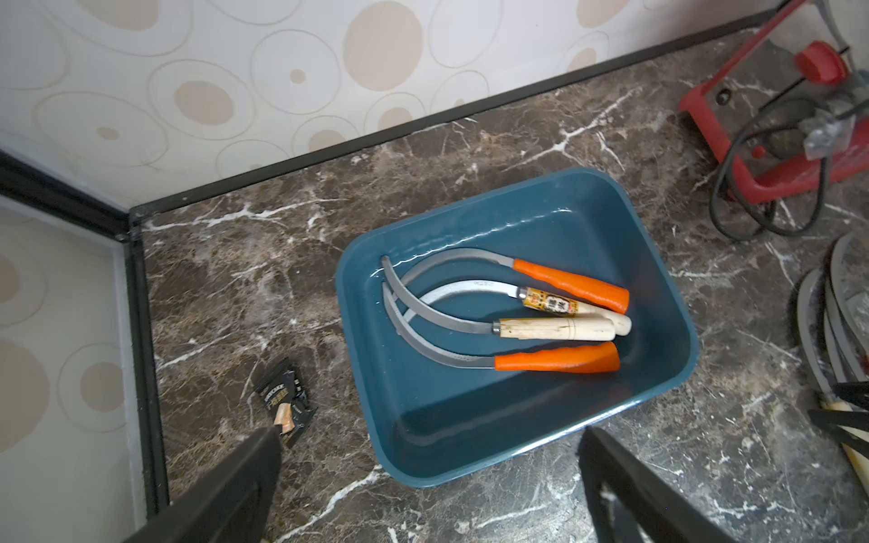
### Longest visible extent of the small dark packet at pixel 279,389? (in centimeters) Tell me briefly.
Probably 7.6 cm.

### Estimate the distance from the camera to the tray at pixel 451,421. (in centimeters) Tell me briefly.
The camera is 35.1 cm from the tray at pixel 451,421.

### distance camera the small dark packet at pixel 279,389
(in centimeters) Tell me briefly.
Approximately 34.5 cm.

